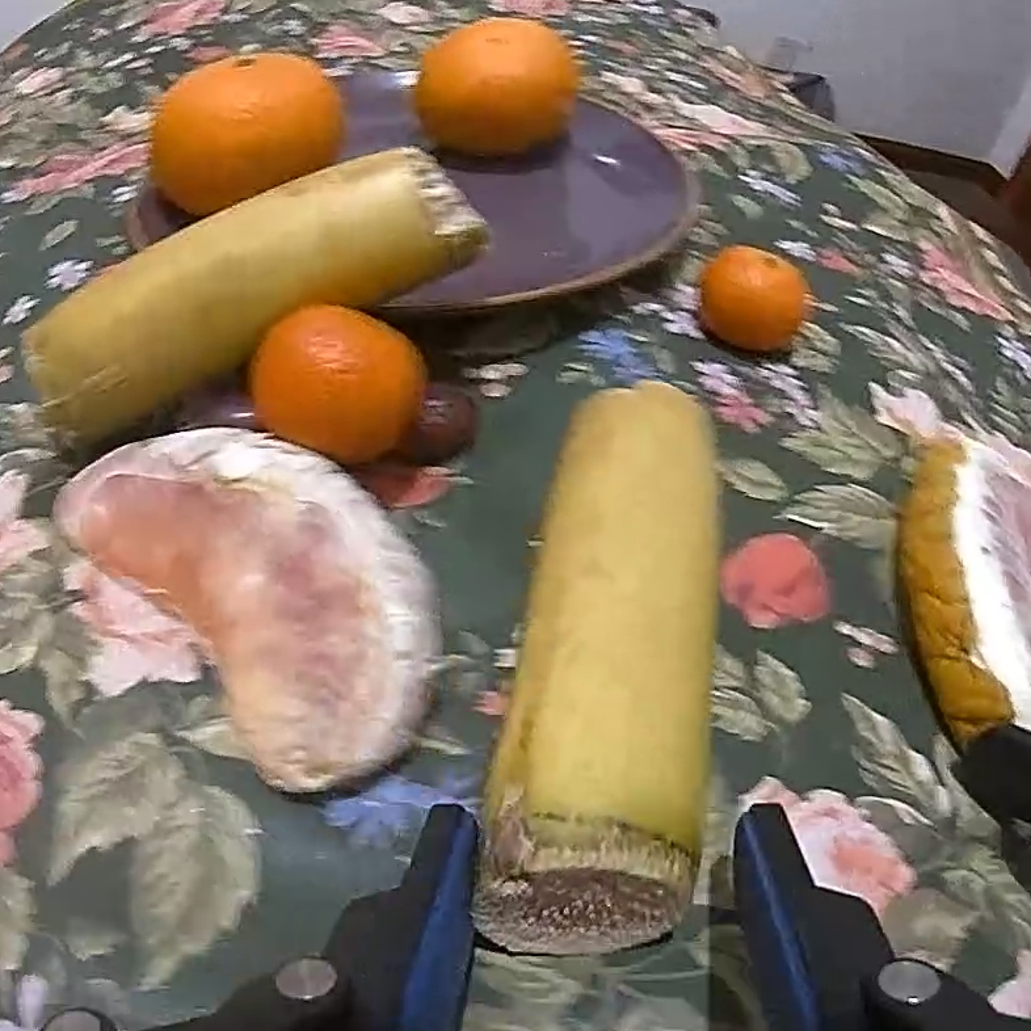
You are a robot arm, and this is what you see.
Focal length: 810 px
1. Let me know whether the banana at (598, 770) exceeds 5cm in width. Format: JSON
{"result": false}
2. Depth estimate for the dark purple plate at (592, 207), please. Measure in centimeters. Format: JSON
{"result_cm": 25.7}
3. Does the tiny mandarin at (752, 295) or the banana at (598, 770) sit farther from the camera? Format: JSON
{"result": "tiny mandarin"}
